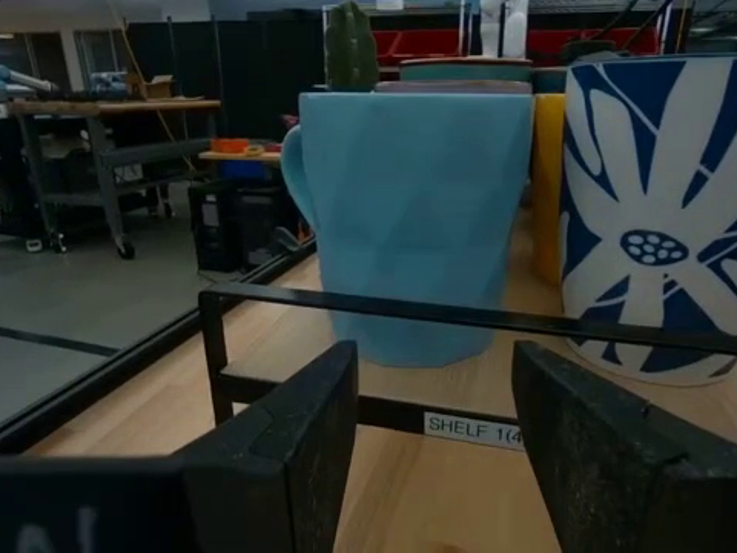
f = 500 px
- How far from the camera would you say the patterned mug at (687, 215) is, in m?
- 0.14 metres
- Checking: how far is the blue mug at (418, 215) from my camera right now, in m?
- 0.16 metres
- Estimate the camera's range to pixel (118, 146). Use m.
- 3.86 metres
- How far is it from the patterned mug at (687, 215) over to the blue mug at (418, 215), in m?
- 0.08 metres
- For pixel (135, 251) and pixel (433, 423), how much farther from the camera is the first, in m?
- 3.47 metres
